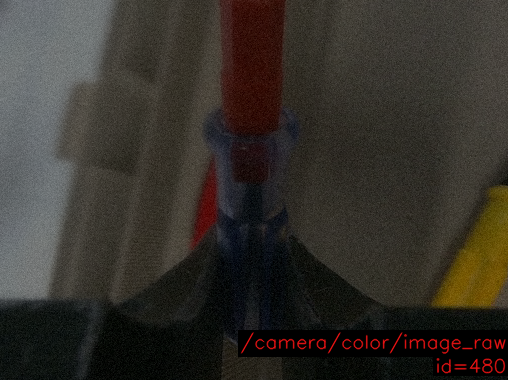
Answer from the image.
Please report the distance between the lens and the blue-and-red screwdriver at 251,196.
0.095 metres from the camera.

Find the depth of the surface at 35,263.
Approximately 0.538 metres.

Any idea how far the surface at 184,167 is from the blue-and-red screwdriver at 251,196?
Around 0.206 metres.

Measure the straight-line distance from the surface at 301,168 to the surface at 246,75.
Roughly 0.167 metres.

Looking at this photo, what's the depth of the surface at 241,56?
0.077 metres.

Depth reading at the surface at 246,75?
The camera is 0.080 metres from the surface at 246,75.

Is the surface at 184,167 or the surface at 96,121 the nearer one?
It looks like the surface at 184,167 is nearer.

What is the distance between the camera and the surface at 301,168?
0.244 metres or so.

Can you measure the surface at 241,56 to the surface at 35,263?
I'd say 0.564 metres.

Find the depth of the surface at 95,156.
Roughly 0.386 metres.

